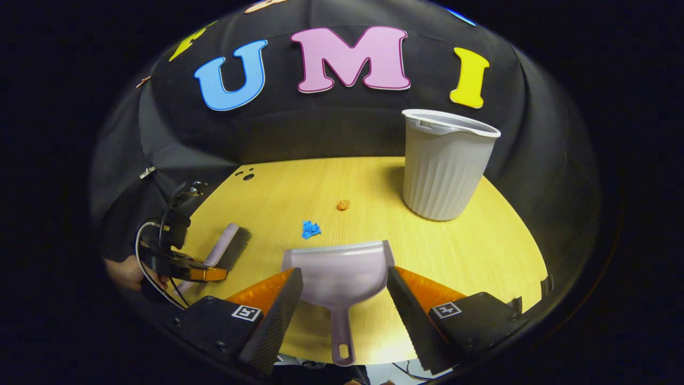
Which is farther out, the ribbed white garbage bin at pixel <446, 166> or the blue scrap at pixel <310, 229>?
the blue scrap
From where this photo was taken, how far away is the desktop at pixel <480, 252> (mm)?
263 mm
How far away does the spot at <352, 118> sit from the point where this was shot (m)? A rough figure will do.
0.52 m
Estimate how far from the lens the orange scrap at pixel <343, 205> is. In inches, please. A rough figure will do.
16 in
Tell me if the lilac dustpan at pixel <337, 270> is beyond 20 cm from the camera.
yes
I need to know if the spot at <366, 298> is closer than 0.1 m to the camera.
no
